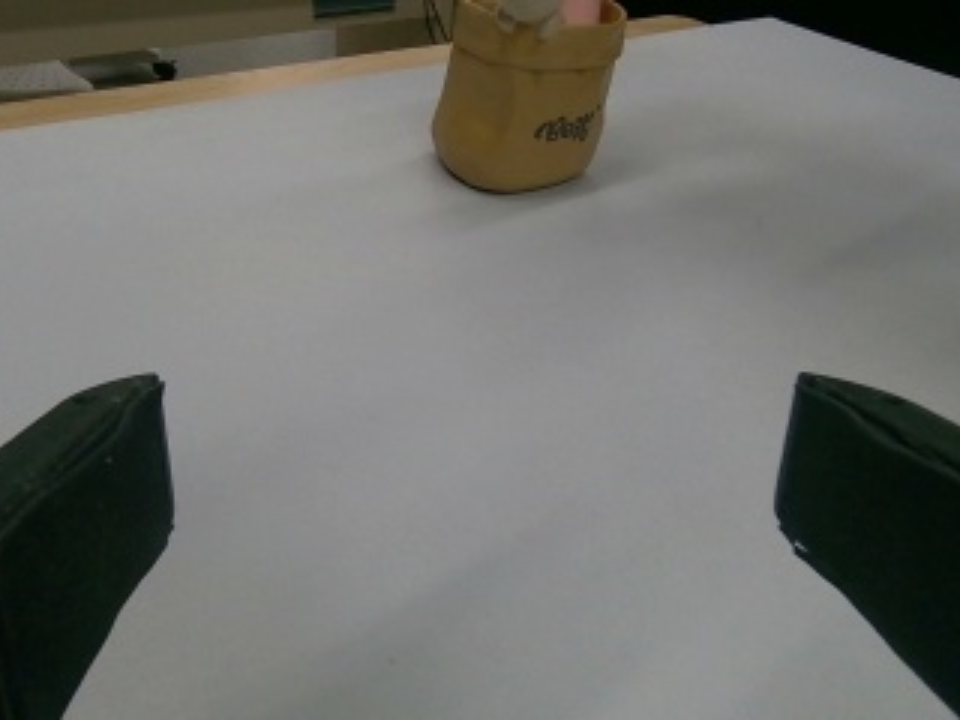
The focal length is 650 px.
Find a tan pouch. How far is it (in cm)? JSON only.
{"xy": [520, 118], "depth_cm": 29.2}
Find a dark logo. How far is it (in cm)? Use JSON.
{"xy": [568, 127], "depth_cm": 30.3}
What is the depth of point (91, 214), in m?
0.284
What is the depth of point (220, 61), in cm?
207.8
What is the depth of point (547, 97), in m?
0.289
